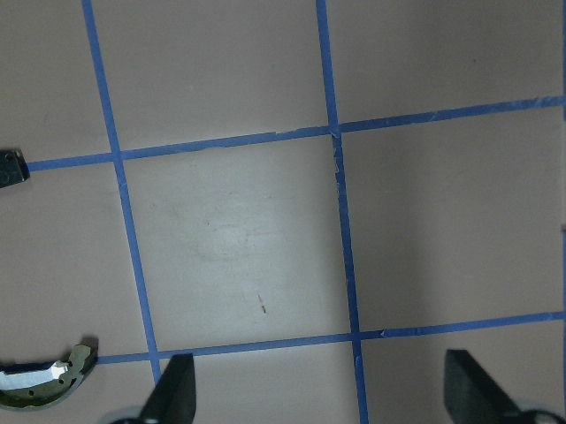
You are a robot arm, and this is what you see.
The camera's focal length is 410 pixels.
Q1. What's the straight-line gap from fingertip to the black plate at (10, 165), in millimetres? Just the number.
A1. 436

